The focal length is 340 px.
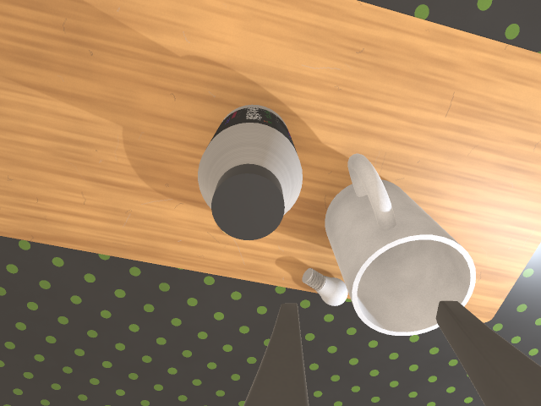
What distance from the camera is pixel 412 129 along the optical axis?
0.800ft

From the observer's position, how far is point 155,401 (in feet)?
1.15

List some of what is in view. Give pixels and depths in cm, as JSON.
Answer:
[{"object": "bulb", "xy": [326, 287], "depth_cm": 27.4}, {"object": "mug", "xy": [404, 268], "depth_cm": 25.2}, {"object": "bottle", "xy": [250, 172], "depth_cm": 13.4}]

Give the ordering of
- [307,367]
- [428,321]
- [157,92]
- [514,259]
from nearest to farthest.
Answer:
1. [428,321]
2. [157,92]
3. [514,259]
4. [307,367]

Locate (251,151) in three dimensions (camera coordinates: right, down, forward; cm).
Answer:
(-0.8, -2.3, 15.1)

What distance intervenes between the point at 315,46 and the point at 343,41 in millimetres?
18

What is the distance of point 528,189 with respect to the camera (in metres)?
0.27

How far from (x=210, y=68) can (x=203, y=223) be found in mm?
115

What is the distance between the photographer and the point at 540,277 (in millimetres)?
300

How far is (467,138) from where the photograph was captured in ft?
0.81

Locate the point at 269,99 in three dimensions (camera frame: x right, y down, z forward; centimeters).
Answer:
(-0.1, -7.1, 23.3)

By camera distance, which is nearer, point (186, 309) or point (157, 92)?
point (157, 92)

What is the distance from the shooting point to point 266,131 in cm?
16.1

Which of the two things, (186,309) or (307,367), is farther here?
(307,367)

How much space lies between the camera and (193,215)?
0.27 meters

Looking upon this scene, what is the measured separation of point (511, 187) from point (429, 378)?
21.1cm

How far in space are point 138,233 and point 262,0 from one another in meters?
0.19

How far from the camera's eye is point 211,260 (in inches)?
11.13
